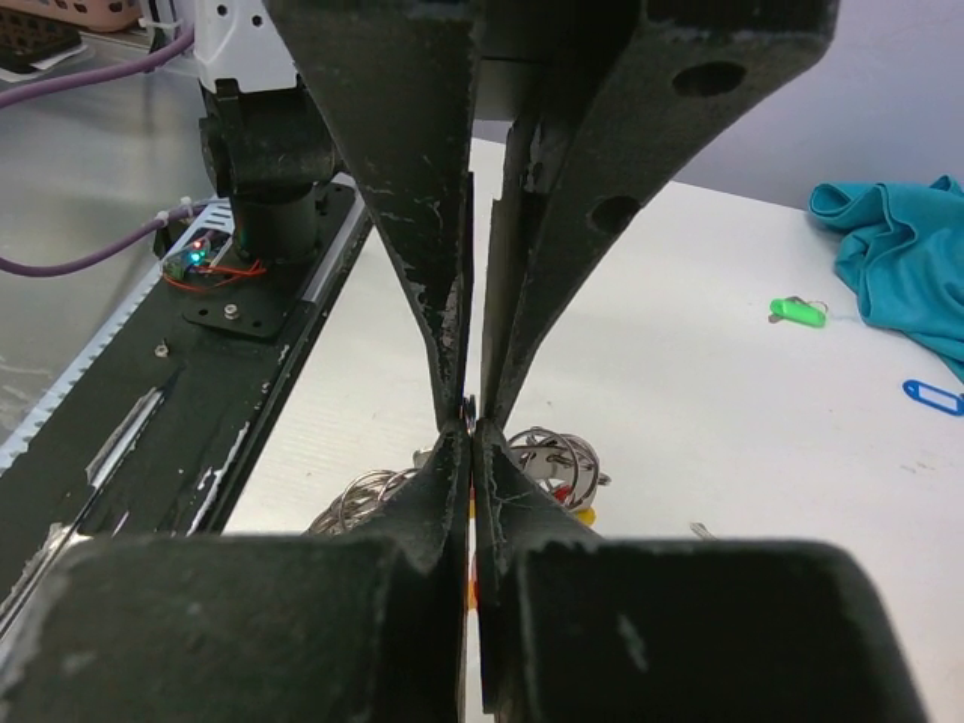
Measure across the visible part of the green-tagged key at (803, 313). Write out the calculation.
True size ≈ 4.8 cm
Endpoints: (770, 304), (824, 319)
Apparent size = √((824 − 770)² + (319 − 304)²) = 56 px
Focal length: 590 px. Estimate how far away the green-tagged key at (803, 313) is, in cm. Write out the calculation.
Distance from the camera = focal length × true size ÷ apparent size = 590 × 4.8 ÷ 56 = 50.6 cm
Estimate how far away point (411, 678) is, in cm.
4.5
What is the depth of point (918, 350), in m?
0.509
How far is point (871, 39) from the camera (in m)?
0.563
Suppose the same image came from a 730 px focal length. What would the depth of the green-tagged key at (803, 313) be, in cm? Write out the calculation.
Distance from the camera = focal length × true size ÷ apparent size = 730 × 4.8 ÷ 56 = 62.6 cm
